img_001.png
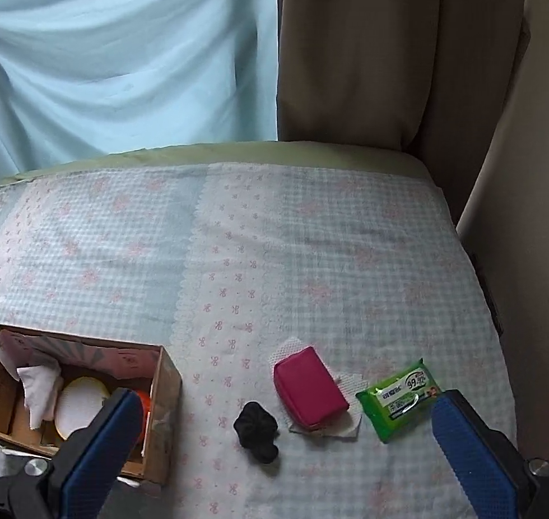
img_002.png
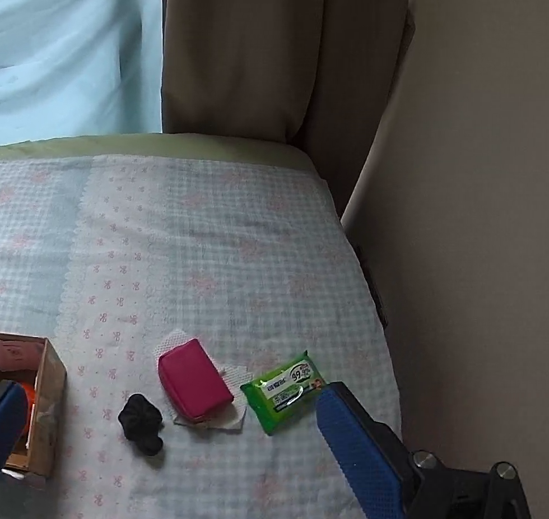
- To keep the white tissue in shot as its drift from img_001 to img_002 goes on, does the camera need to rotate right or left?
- Left
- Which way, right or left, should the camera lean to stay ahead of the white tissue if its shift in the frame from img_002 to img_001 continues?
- Right
